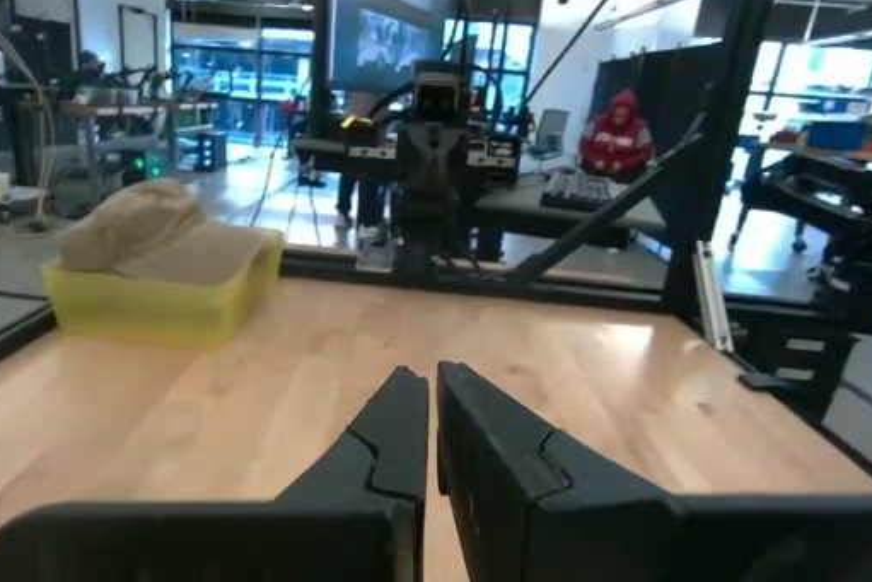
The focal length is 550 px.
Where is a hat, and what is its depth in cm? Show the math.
Pixel: (149, 238)
Edge pixels: (80, 220), (264, 243)
Apparent size = √((264 − 80)² + (243 − 220)²) = 185 px
True size ≈ 18.8 cm
Distance from the camera = focal length × true size ÷ apparent size = 550 × 18.8 ÷ 185 = 55.9 cm
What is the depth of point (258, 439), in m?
0.41
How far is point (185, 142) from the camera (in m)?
5.05
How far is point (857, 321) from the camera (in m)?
0.74
